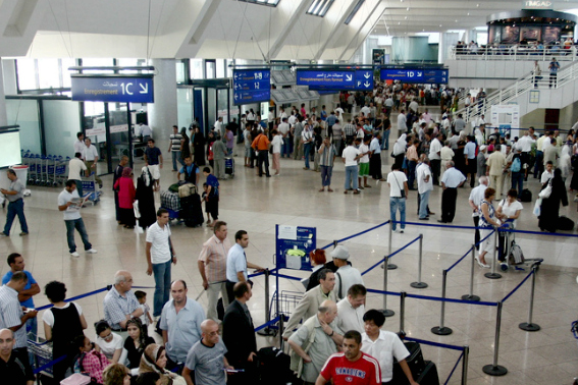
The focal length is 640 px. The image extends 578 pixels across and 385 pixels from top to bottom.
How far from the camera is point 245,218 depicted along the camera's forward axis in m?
16.0

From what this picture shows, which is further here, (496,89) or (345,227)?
(496,89)

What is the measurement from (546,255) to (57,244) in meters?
10.2

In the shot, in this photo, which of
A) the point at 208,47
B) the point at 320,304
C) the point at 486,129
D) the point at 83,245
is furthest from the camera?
the point at 208,47

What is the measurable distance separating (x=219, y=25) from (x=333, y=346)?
2438 centimetres

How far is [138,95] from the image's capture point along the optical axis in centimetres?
1705

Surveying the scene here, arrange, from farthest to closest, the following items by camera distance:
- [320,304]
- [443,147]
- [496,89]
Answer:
[496,89]
[443,147]
[320,304]

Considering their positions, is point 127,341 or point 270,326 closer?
point 127,341

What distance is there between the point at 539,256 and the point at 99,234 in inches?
375

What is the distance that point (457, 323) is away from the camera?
9351 mm

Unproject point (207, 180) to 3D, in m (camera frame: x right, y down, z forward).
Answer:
(-1.84, -0.25, 14.74)

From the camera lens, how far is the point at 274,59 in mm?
37293

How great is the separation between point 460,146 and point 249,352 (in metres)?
15.4

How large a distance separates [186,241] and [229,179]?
27.0ft

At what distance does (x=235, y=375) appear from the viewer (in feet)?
21.0

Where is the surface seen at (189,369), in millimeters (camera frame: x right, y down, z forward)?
(-901, 1599, 5777)

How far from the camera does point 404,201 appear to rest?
1429cm

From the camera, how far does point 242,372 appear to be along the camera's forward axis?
6.33m

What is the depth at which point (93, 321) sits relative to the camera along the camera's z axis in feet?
30.8

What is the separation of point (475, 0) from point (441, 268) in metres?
39.1

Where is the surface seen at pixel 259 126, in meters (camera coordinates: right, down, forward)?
(-1.08, -2.42, 24.25)

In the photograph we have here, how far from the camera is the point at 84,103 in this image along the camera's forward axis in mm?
21203
